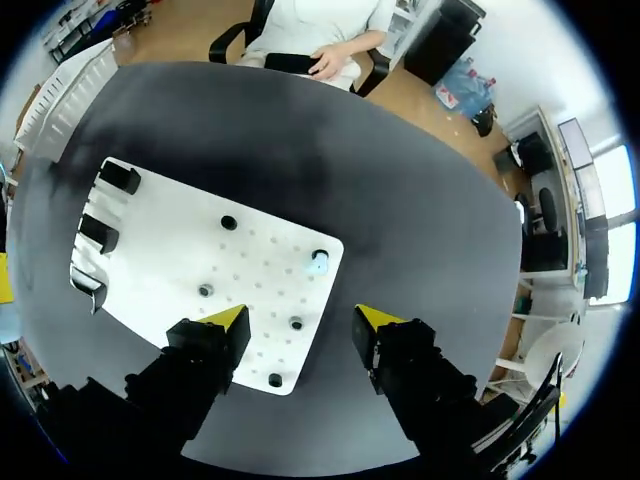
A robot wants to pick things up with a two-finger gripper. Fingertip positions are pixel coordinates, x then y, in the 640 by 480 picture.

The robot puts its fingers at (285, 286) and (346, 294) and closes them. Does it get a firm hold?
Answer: No

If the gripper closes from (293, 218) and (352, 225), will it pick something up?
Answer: No

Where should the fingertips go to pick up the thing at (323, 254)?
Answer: [[300, 258], [337, 263]]

